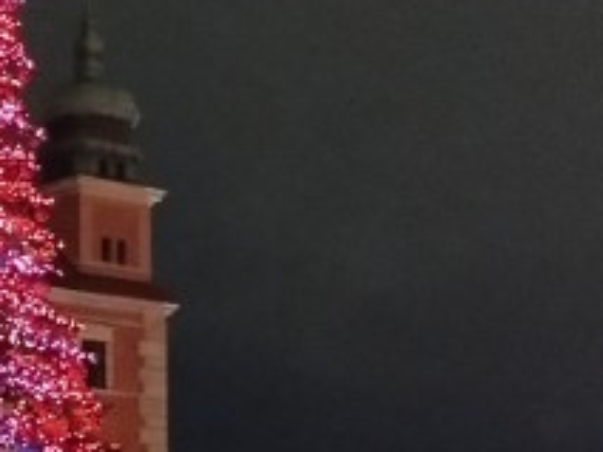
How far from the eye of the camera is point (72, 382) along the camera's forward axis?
57.3ft

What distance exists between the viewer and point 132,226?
32324 mm

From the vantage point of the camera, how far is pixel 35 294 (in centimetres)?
1747

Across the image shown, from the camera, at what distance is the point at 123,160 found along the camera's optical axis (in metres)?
33.1

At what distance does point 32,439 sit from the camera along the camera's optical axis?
1697 centimetres

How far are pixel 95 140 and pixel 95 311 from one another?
3.53 meters

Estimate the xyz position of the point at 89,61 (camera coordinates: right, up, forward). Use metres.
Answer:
(-3.97, 3.11, 33.65)

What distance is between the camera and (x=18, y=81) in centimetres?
1777

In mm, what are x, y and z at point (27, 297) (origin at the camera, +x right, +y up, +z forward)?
(-2660, -699, 17349)

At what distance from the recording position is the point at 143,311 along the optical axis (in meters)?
31.7

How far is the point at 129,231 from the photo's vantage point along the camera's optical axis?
32.3m

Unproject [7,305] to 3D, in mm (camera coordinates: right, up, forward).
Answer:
(-2822, -774, 17133)

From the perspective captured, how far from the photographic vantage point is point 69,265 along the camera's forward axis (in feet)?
101
